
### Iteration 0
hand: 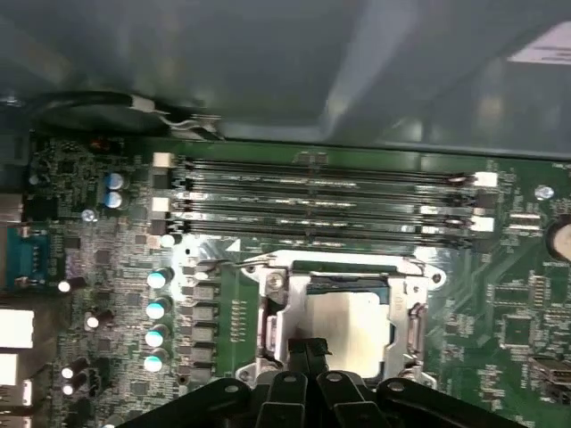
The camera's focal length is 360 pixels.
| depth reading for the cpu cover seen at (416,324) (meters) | 0.174 |
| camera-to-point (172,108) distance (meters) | 0.144 |
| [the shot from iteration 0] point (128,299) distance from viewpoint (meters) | 0.177 |

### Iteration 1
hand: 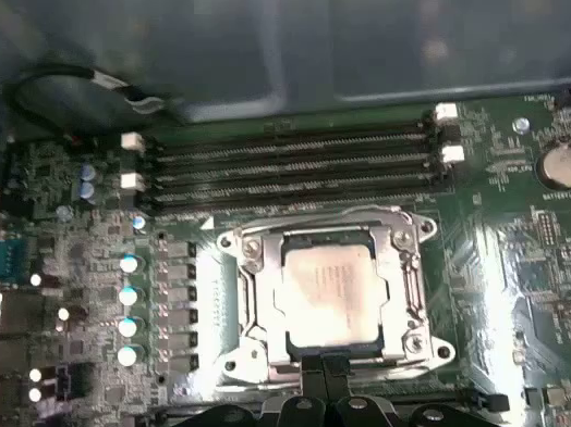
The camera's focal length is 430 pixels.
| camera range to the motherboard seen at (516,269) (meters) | 0.192 |
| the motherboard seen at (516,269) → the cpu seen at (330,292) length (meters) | 0.085 |
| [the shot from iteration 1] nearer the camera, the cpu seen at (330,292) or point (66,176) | cpu seen at (330,292) |
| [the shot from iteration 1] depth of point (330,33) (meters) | 0.159 |
